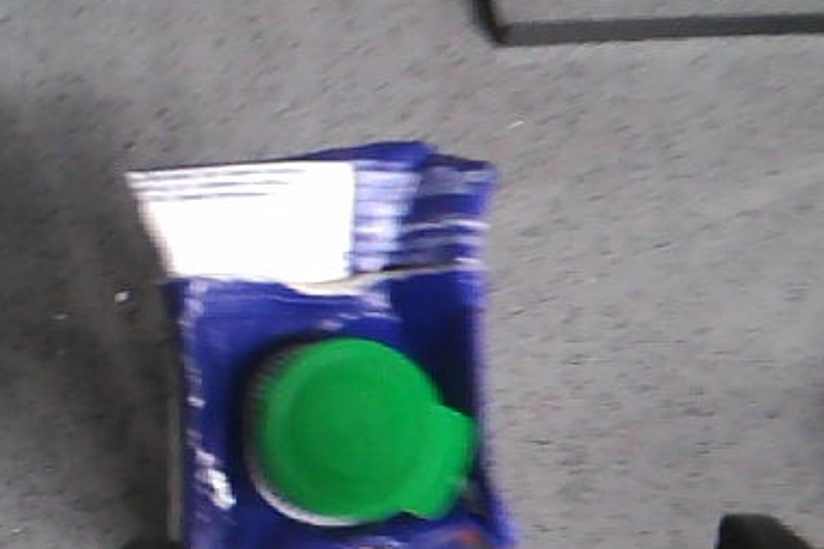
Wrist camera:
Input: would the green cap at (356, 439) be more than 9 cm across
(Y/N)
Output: N
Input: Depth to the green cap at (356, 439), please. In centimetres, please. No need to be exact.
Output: Somewhere near 18 cm.
